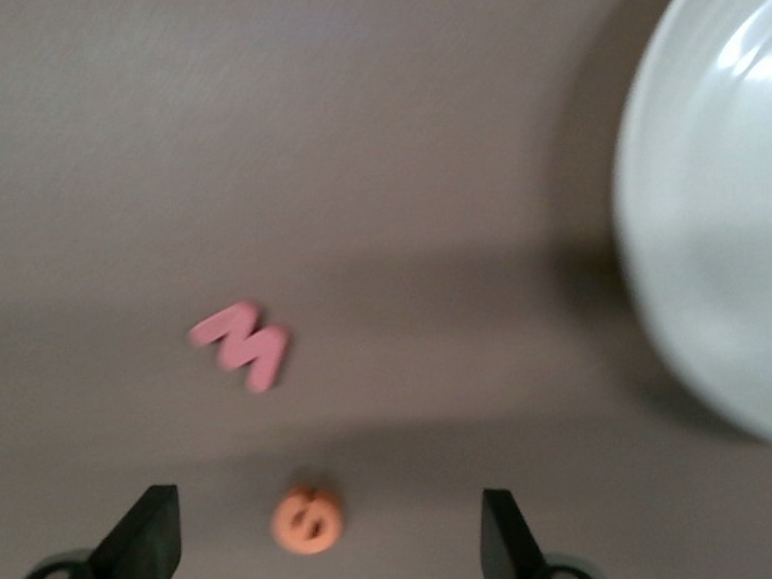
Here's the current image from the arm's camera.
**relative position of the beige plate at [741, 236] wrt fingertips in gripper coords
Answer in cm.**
Right: 14.1 cm; up: 7.7 cm; forward: 4.4 cm

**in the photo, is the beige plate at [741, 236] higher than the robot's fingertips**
Yes

